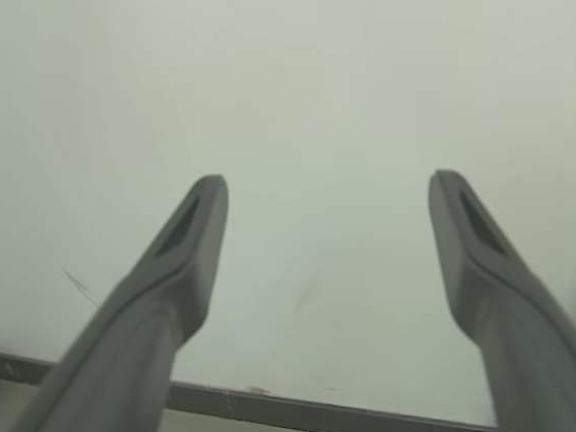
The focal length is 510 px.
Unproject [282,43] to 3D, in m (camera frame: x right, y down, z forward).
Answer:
(-0.004, -0.129, 0.373)

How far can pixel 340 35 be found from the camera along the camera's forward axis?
358 millimetres

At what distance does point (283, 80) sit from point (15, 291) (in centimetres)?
43.3

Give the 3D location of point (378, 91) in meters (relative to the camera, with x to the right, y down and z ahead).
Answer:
(0.067, -0.093, 0.372)

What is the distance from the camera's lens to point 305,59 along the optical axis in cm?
37.4

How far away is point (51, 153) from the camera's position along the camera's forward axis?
491mm

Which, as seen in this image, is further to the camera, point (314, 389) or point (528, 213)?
point (314, 389)

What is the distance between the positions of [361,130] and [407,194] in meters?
0.066

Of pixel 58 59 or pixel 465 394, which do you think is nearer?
pixel 58 59

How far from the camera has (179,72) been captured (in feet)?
1.342

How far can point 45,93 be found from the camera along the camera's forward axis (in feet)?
1.495

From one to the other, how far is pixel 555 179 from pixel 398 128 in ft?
0.396

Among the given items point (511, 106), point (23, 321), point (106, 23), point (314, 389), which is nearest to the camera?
point (511, 106)

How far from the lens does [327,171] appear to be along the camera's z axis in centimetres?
42.1

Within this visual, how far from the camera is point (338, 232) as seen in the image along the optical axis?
451mm

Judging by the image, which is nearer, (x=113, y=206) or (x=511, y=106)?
(x=511, y=106)

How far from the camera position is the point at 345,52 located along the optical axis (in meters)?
0.363

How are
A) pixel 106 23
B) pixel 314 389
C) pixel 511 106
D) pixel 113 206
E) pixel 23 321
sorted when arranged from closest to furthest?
pixel 511 106, pixel 106 23, pixel 113 206, pixel 314 389, pixel 23 321

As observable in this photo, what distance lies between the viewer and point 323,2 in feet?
1.144

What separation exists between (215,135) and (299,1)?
13.4 centimetres

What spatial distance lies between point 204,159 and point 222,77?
7.8 cm

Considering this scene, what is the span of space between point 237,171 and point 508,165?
0.219 meters

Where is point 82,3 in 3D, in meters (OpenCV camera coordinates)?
(-0.165, -0.170, 0.399)
